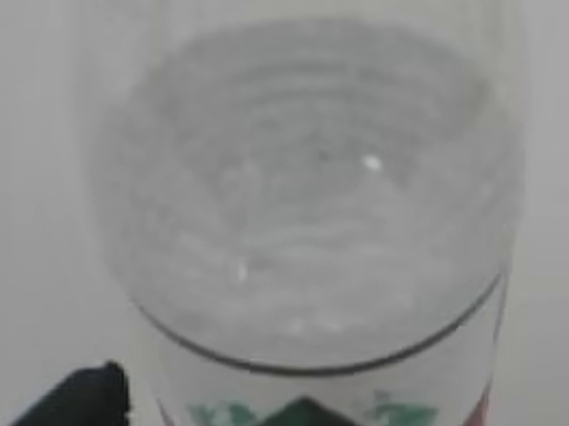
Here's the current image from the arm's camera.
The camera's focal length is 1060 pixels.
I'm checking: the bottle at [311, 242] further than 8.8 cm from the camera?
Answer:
Yes.
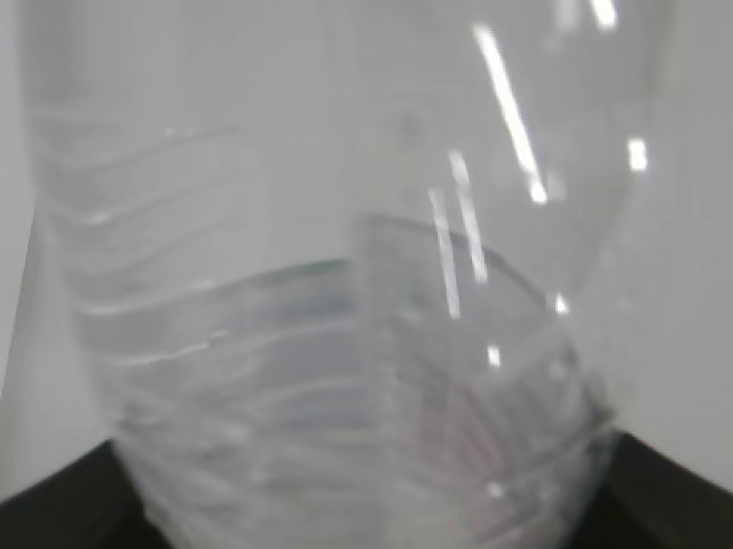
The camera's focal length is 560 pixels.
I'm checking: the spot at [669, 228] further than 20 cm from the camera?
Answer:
Yes.
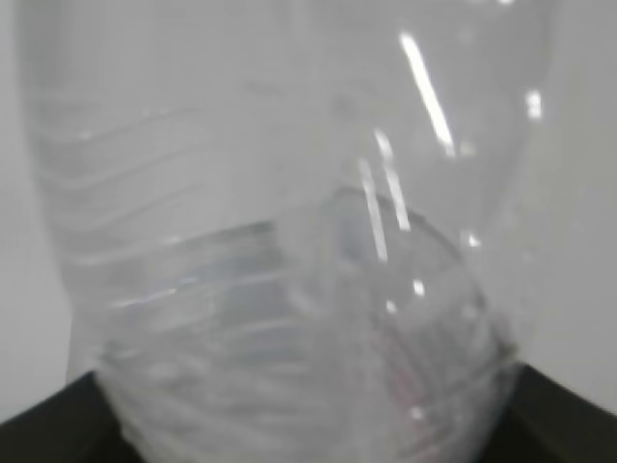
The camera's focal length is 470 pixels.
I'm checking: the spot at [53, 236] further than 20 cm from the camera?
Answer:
Yes.
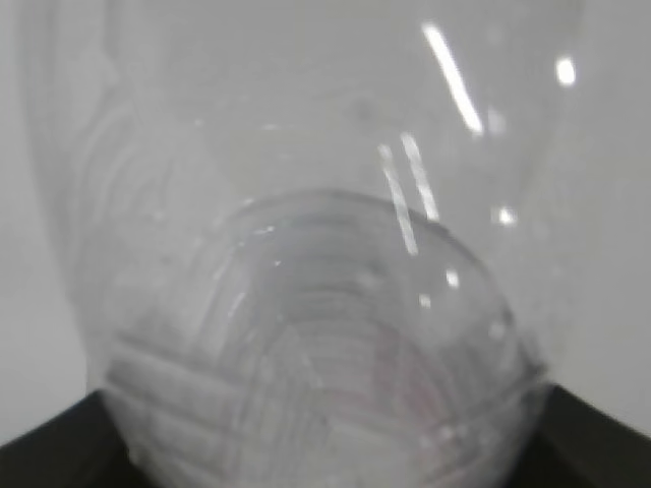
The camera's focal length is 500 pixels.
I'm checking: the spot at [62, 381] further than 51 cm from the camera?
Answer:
No.
